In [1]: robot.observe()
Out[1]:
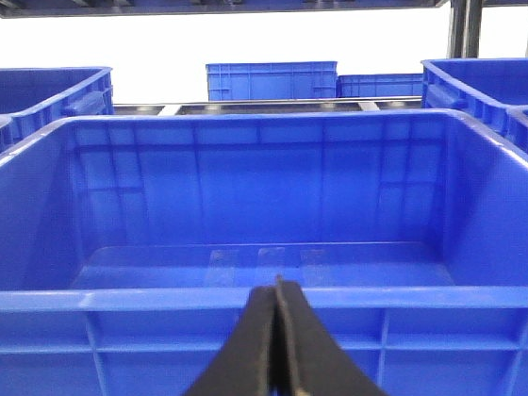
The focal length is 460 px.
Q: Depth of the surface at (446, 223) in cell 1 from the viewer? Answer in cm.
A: 48.7cm
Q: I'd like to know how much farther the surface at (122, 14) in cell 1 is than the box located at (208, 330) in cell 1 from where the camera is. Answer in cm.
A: 167.8cm
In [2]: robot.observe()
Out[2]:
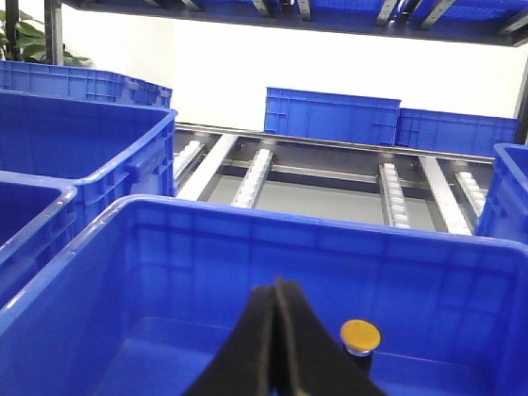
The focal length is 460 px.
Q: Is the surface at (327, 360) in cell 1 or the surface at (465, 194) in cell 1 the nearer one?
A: the surface at (327, 360) in cell 1
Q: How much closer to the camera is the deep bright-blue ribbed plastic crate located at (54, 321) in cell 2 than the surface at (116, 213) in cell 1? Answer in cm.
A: 15.8cm
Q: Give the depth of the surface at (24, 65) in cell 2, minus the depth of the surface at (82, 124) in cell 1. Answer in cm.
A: 103.9cm
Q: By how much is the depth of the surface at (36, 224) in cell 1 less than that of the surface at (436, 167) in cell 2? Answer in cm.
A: 59.6cm
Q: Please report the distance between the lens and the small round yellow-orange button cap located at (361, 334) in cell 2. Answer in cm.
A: 44.2cm
